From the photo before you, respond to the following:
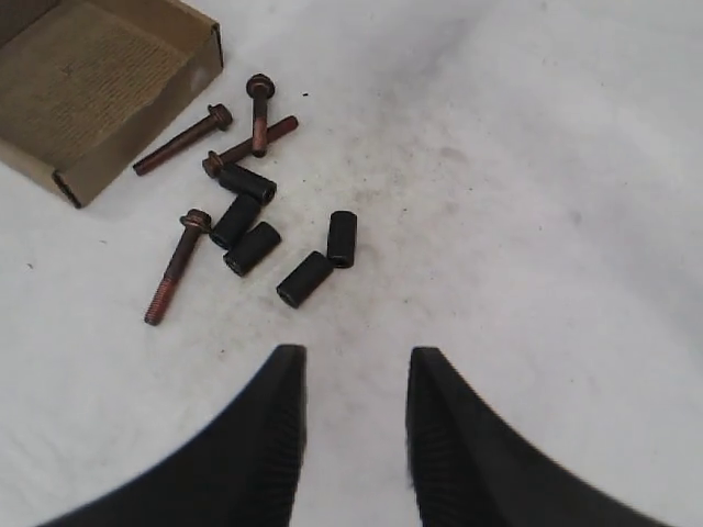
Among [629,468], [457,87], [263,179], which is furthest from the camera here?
[457,87]

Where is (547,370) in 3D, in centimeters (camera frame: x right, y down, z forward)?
(11.3, 7.6, 31.6)

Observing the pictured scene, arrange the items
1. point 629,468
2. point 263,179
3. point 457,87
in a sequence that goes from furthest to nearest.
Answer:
point 457,87 > point 263,179 > point 629,468

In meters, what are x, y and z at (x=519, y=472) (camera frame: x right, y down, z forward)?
(0.022, 0.030, 0.071)

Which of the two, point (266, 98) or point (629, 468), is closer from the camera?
point (629, 468)

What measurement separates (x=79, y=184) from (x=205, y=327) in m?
0.118

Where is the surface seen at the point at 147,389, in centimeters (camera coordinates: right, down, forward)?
(-11.2, 8.2, 29.9)

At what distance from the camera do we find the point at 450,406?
89 millimetres

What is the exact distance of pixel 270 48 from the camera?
42.2 centimetres

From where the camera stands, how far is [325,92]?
40.5 centimetres

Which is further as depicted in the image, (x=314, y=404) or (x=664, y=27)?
(x=664, y=27)

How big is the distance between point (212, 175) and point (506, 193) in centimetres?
19.8

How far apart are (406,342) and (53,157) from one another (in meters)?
0.260

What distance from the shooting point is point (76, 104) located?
383 mm

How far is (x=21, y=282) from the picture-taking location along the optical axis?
1.058 ft

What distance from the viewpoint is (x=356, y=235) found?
35.0 cm

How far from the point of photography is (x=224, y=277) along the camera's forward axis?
33.2 cm

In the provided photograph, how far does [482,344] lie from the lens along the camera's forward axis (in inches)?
12.64

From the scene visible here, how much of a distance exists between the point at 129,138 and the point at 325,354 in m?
0.186

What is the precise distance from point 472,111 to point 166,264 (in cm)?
24.2

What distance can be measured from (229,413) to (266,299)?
9.56 inches

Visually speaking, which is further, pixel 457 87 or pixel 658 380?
pixel 457 87

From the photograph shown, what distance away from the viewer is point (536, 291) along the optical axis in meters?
0.339
